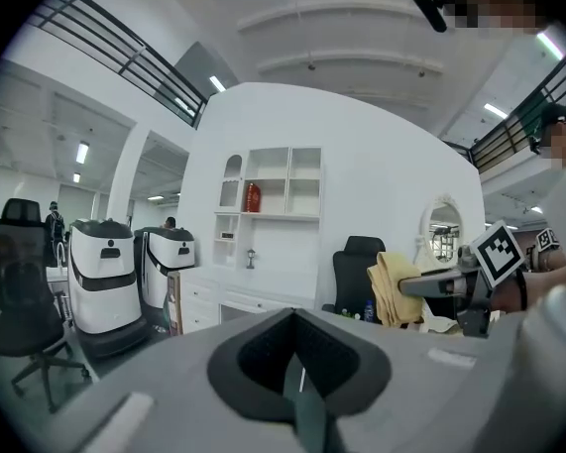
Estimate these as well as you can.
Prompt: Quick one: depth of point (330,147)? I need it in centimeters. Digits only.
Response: 141.0

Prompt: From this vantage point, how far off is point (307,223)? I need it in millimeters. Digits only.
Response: 1406

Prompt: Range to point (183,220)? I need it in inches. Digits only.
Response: 74.7

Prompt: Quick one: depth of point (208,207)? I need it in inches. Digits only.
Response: 69.4

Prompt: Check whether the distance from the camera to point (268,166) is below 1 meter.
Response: no

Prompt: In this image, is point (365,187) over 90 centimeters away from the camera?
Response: yes

